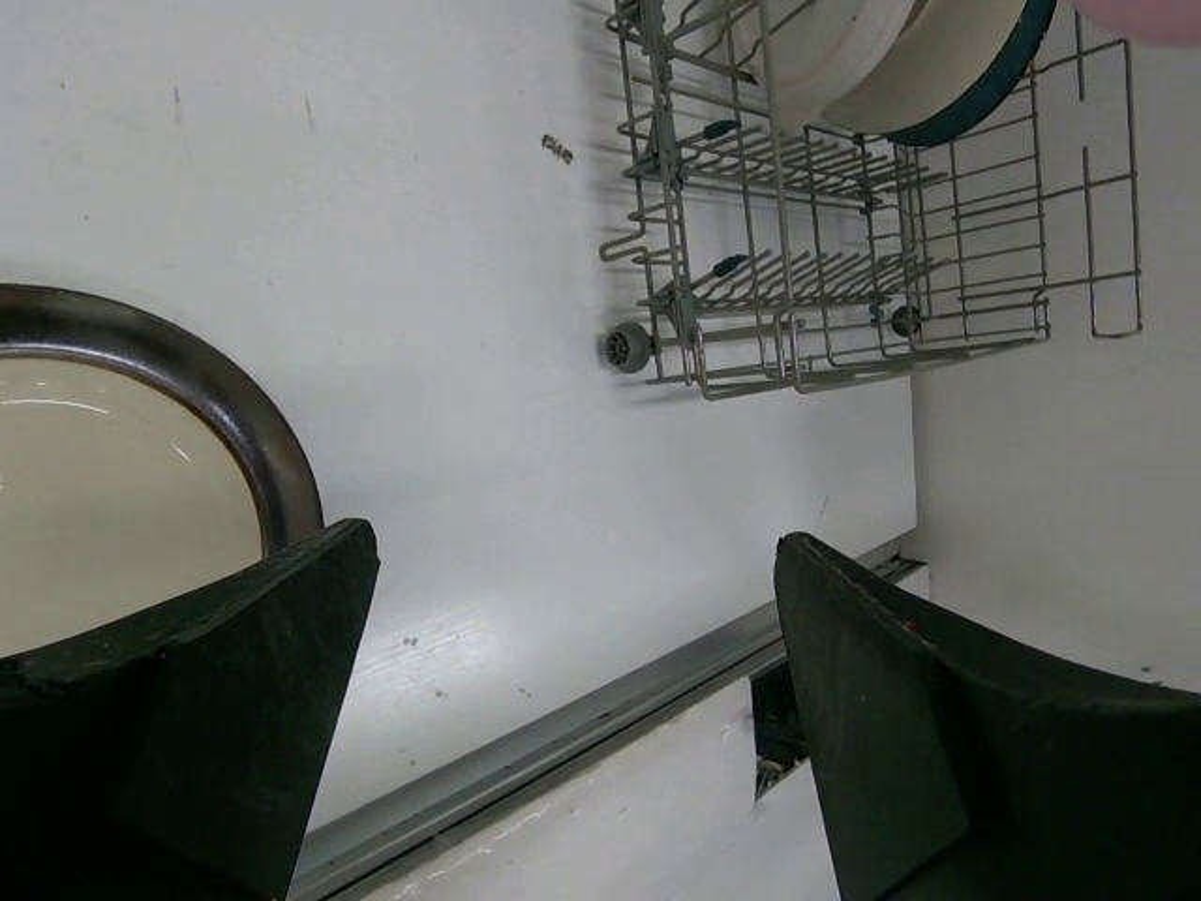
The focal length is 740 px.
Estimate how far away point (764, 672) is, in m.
0.677
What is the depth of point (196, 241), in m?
0.349
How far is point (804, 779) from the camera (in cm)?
74.0
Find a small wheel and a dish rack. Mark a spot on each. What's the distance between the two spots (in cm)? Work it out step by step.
Small wheel: at (627, 346), depth ≈ 51.7 cm
Dish rack: at (860, 267), depth ≈ 76.4 cm
Offset in the image plane ≈ 27.8 cm
Depth offset = 76.4 - 51.7 = 24.7 cm
Total distance = √(offset in the image plane² + depth offset²) = √(27.8² + 24.7²) = 37.2 cm
